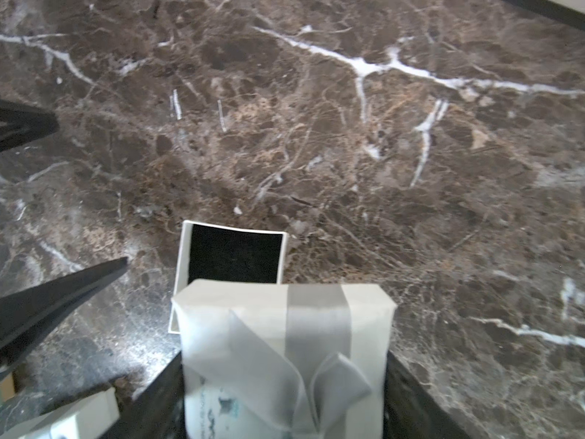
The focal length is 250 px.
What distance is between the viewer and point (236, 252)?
0.600 ft

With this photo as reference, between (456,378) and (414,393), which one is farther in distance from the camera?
(456,378)

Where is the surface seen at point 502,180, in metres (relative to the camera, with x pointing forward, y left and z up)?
(0.191, -0.157, 0.027)

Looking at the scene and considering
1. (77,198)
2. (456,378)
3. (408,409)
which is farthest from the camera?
(77,198)

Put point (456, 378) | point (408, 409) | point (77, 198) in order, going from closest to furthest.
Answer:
point (408, 409), point (456, 378), point (77, 198)

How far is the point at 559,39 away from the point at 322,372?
292mm

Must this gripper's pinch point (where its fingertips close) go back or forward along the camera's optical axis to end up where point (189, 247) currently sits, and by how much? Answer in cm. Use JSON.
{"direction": "forward", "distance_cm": 7.8}

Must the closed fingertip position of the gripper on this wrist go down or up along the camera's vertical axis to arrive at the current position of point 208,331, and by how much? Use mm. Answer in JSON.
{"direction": "up", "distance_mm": 17}

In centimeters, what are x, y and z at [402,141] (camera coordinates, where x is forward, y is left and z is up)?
(19.8, -8.7, 5.7)

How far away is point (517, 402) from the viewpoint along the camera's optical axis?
178 millimetres

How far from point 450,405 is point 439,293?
0.073m

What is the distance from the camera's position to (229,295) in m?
0.084

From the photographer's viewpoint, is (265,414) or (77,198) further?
(77,198)

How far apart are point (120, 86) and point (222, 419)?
257 millimetres

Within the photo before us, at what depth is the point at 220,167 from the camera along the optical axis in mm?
203

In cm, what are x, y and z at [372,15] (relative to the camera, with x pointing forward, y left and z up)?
(20.8, -6.7, 16.0)

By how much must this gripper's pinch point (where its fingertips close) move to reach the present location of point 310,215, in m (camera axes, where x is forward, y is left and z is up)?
(0.101, -0.017, 0.053)

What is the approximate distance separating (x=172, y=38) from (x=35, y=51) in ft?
0.448

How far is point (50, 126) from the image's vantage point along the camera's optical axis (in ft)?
0.490

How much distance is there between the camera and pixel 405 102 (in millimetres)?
200

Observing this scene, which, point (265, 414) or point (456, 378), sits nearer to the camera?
point (265, 414)

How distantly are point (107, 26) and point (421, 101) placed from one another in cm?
28.8

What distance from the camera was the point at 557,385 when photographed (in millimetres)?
177

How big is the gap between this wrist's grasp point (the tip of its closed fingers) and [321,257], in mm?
103

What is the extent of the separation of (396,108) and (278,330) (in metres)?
0.191

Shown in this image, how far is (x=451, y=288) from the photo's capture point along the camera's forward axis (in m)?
0.186

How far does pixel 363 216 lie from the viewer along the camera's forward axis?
0.636 feet
